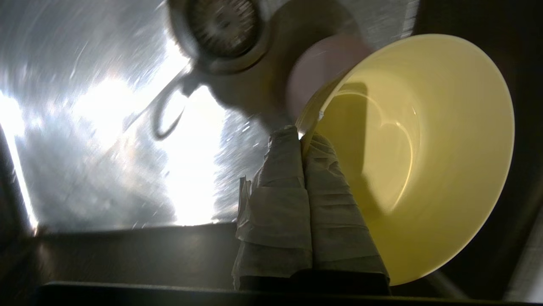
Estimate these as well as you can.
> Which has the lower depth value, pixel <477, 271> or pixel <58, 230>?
Pixel <477, 271>.
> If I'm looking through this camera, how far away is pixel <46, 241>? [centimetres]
33.0 cm.
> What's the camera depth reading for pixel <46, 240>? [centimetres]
33.1 cm.
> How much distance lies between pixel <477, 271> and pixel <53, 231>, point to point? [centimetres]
49.3 cm.
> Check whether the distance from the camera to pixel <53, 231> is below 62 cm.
Yep.
